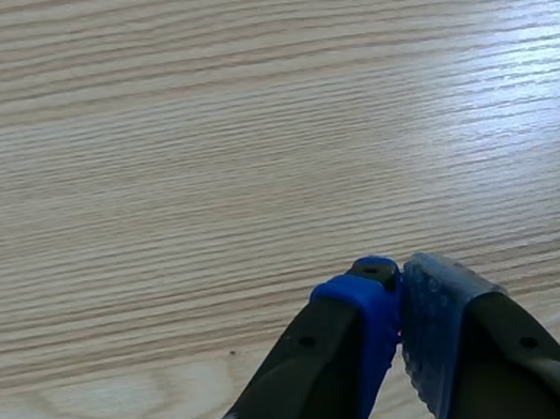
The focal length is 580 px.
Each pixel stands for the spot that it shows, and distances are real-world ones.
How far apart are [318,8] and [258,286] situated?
99 mm

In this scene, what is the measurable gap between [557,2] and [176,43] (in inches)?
5.19

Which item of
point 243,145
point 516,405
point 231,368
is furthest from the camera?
point 243,145

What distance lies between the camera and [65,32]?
0.212 metres

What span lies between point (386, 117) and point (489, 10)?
54 millimetres

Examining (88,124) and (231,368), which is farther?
(88,124)

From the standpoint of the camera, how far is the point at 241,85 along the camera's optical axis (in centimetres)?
19.8

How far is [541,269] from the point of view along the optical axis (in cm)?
16.8

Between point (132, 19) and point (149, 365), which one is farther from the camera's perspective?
point (132, 19)

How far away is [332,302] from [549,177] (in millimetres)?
111

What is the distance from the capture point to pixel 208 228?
18.5 centimetres

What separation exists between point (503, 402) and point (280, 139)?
12.5cm

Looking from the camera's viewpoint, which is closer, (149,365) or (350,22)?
(149,365)

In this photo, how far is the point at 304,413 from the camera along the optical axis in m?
0.073

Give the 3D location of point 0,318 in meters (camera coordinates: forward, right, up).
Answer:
(0.185, -0.085, -0.034)

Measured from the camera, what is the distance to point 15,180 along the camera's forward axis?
19.8 centimetres

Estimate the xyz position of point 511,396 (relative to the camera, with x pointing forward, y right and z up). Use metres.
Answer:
(0.080, 0.034, -0.028)

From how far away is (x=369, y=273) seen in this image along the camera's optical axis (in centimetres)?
11.2

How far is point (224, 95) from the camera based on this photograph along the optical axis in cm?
19.8

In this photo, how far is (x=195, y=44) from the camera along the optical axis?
20.5cm

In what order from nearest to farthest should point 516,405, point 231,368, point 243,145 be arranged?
point 516,405 < point 231,368 < point 243,145

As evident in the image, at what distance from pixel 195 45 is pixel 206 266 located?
0.251ft

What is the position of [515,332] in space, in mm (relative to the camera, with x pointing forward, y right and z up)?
(87, 37, -19)
